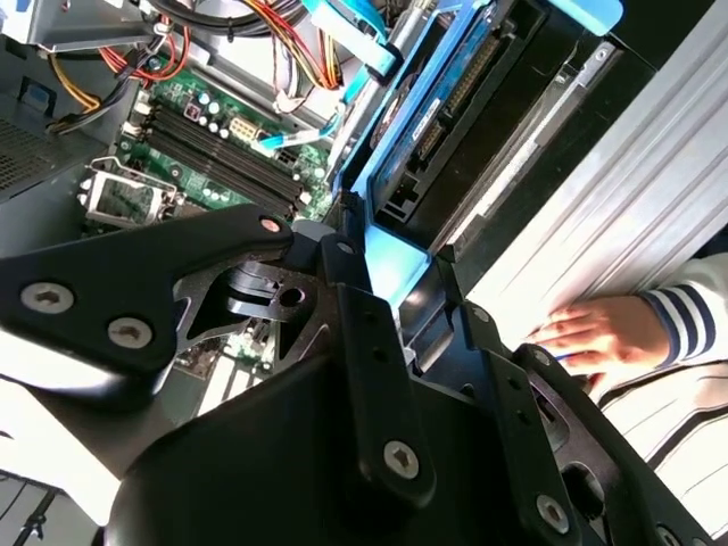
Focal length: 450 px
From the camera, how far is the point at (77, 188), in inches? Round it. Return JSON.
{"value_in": 14}
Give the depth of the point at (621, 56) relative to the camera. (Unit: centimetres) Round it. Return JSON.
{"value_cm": 20}
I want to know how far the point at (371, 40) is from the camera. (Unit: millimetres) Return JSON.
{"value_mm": 170}
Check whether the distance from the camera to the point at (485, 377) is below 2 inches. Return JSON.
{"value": false}
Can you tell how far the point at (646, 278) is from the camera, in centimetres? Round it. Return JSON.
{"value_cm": 45}
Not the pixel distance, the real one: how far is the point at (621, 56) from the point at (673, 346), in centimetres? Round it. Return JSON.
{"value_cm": 34}
